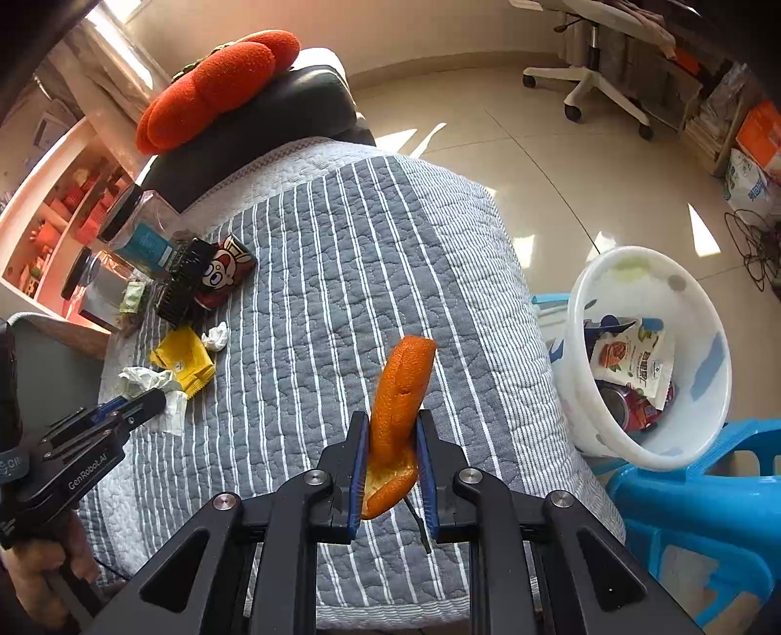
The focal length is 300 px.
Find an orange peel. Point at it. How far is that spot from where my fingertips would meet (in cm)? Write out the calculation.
Where the fingertips would meet: at (394, 426), depth ≈ 12.9 cm
Orange peel: at (403, 386), depth ≈ 10.9 cm
Ahead = object depth − fingertip depth = 10.9 − 12.9 = -2.0 cm
Right of the fingertips ≈ 0.3 cm
Down from the fingertips ≈ -2.1 cm
Distance = √(ahead² + right² + down²) = √((-2.0)² + 0.3² + (-2.1)²) = 2.9 cm
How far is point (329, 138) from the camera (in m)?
0.444
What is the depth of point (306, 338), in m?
0.278
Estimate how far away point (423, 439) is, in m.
0.099
